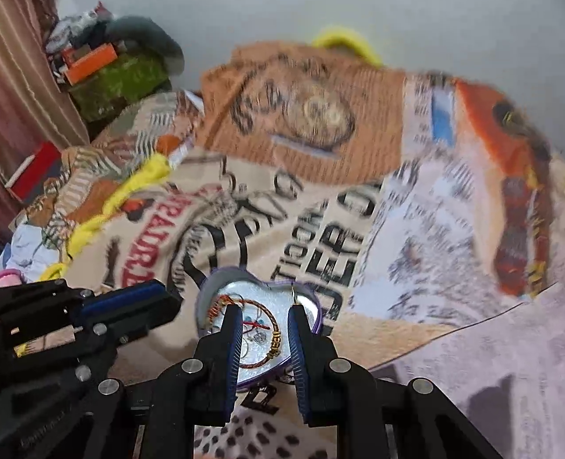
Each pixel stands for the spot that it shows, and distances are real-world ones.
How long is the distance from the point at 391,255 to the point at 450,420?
20.4cm

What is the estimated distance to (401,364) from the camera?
0.161 metres

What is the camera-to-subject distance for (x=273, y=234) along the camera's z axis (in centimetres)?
26.4

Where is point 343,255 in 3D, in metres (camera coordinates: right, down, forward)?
(0.058, 0.024, 0.251)

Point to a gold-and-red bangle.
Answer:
(265, 344)

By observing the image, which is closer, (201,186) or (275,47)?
(201,186)

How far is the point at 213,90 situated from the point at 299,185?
0.862 feet

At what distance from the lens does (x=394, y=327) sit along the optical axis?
0.636ft

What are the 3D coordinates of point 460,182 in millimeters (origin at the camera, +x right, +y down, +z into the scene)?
(226, -62, 288)

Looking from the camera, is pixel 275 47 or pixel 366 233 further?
pixel 275 47

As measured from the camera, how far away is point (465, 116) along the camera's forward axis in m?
0.426

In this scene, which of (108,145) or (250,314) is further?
(108,145)

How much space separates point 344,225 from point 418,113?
0.384 meters

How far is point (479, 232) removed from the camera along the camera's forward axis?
26.1 centimetres

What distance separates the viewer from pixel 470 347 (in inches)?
6.29

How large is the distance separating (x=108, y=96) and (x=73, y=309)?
146.6 centimetres

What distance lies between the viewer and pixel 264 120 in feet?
1.393

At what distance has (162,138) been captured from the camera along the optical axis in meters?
0.774
